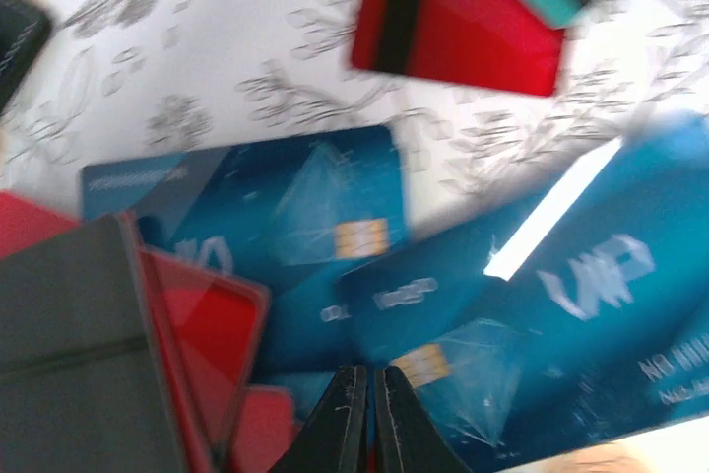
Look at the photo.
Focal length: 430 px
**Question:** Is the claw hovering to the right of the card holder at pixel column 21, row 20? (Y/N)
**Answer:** Y

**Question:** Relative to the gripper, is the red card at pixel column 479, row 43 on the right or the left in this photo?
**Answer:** right

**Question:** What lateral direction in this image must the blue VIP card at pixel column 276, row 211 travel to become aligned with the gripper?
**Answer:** right

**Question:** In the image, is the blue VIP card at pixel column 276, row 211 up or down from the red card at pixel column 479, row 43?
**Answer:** down

